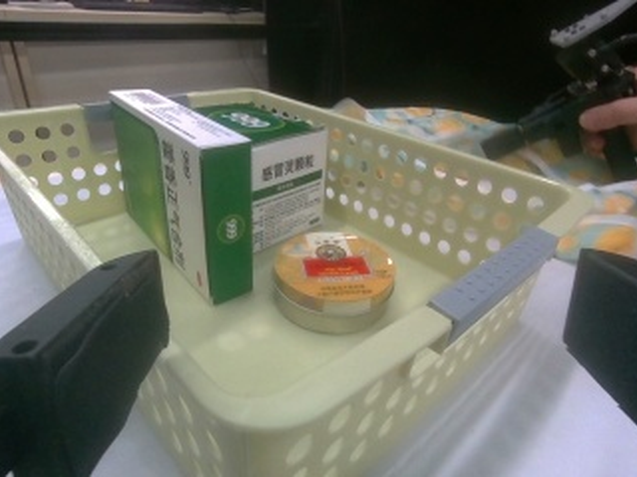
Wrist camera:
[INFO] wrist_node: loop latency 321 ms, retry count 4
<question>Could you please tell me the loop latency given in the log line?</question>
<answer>The loop latency is 321 ms.</answer>
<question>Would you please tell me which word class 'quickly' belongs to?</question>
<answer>It is an adverb</answer>
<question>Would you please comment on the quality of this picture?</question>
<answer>The picture is somewhat soft and grainy, though the main objects are still clear.</answer>
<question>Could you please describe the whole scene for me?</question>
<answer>A pale yellow-green plastic basket with grey handles sits on a white surface, holding two green-and-white boxes and a round orange and gold tin. Dark gripper fingers show at the left and right edges. Behind the basket there is a patterned cloth, and a hand holds a black device at the upper right.</answer>
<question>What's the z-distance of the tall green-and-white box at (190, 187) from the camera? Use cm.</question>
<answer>About 22.1 centimetres.</answer>
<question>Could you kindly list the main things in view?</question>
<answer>Basket, two boxes, round tin, patterned cloth, hand, black device, gripper fingers</answer>
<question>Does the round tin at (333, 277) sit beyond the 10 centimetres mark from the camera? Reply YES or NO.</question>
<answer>YES.</answer>
